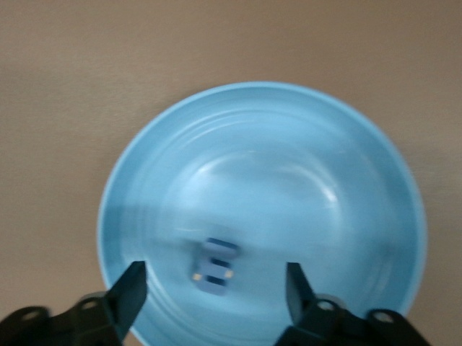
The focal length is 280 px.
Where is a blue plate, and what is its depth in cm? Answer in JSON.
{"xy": [289, 173], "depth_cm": 18.6}
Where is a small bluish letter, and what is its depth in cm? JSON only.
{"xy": [215, 267], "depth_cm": 19.4}
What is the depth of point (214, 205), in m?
0.191
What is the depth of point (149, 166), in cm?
18.0
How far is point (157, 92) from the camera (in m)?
0.188
